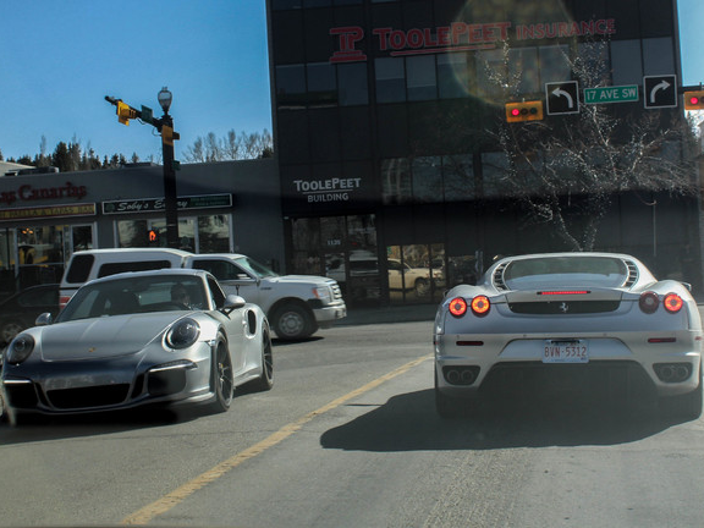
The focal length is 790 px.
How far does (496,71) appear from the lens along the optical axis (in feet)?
94.5

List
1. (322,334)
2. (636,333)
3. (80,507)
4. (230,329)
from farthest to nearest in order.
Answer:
(322,334), (230,329), (636,333), (80,507)

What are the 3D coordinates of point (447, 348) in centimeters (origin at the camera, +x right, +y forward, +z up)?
(75, 619, -67)

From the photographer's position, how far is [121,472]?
5.36 m

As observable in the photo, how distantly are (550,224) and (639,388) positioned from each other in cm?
2404

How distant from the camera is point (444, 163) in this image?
29599 millimetres

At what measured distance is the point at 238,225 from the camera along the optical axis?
99.6ft

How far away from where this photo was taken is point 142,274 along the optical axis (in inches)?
327

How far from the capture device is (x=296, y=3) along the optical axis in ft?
98.6

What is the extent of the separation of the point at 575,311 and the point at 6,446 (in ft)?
15.4

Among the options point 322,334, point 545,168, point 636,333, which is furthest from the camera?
point 545,168

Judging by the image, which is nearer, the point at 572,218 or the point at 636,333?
the point at 636,333

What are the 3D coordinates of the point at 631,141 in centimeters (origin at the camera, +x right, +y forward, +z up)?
(1010, 2847, 444)

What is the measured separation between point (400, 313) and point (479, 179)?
6513 mm

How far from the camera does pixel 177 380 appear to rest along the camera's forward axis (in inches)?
262

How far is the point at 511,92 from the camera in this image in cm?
2853

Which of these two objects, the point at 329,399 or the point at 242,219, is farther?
the point at 242,219

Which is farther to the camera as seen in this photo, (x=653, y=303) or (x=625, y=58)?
(x=625, y=58)

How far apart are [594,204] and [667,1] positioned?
8.69 m

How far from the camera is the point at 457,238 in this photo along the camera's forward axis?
29707mm

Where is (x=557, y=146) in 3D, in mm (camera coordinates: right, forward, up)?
(7278, 27821, 4168)

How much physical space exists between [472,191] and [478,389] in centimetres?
2364

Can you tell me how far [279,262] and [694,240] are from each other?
51.0 feet
